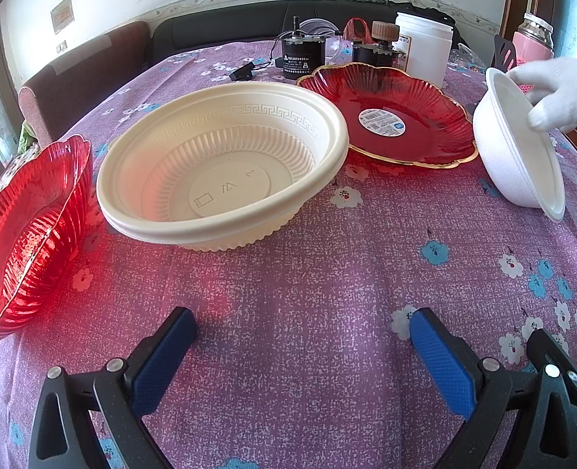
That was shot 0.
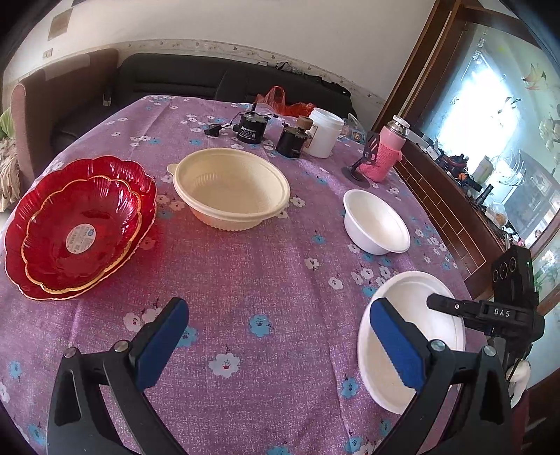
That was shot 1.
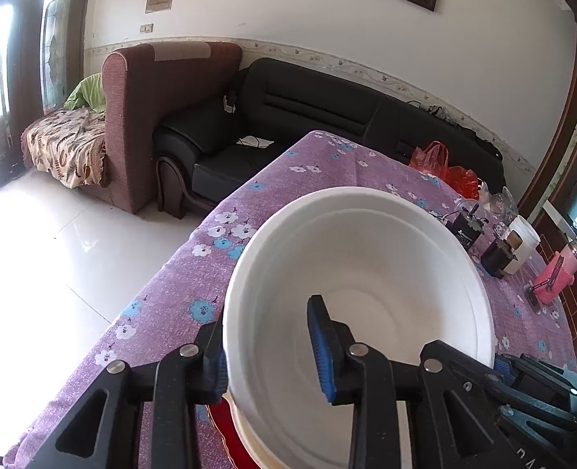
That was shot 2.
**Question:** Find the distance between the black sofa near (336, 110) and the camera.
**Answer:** roughly 128.1cm

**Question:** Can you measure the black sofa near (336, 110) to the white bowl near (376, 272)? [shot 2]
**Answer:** roughly 136.2cm

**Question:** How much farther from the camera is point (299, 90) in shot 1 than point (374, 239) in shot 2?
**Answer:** 109.4cm

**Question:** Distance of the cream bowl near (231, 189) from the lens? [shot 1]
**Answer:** roughly 30.6cm

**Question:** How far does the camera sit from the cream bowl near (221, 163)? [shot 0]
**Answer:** roughly 18.0cm

